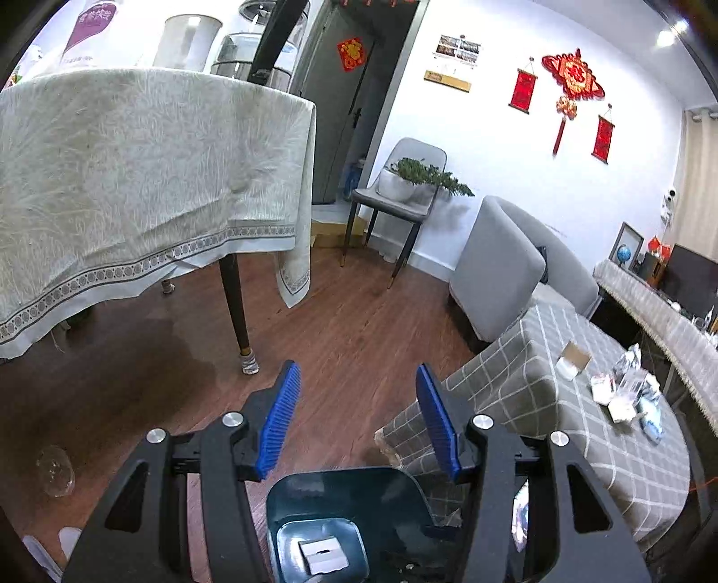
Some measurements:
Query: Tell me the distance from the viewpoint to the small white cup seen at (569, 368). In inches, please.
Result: Approx. 10.0 in
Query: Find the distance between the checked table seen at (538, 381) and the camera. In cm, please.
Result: Approx. 24.3 cm
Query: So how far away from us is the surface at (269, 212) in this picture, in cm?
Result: Approx. 44.0 cm
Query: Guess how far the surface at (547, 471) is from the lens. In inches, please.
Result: Approx. 2.1 in
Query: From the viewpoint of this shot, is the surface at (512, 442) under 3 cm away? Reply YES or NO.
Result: NO
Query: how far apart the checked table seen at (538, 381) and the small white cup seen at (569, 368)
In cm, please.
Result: Approx. 6.0 cm
